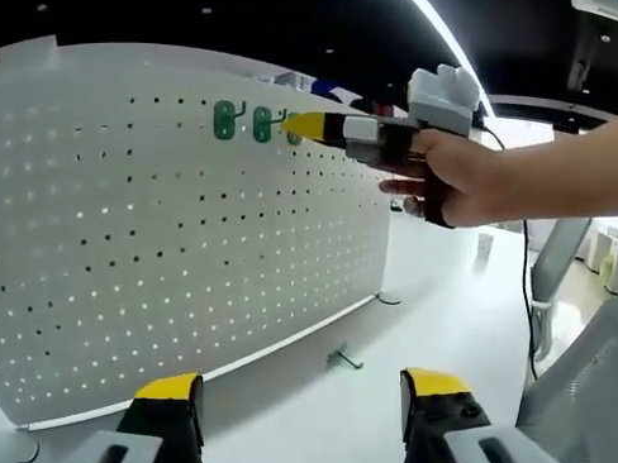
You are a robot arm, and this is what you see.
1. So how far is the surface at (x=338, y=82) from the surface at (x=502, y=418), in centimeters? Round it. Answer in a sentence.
I'd say 441 centimetres.
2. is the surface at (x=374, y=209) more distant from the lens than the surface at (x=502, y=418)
Yes
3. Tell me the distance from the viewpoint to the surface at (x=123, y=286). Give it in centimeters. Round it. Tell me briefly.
Maybe 21 centimetres.
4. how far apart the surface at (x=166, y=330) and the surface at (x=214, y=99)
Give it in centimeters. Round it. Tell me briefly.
approx 26 centimetres
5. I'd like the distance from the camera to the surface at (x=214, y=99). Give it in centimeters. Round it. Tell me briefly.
Maybe 25 centimetres.
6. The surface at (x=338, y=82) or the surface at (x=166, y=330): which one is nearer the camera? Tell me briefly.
Should be the surface at (x=166, y=330).
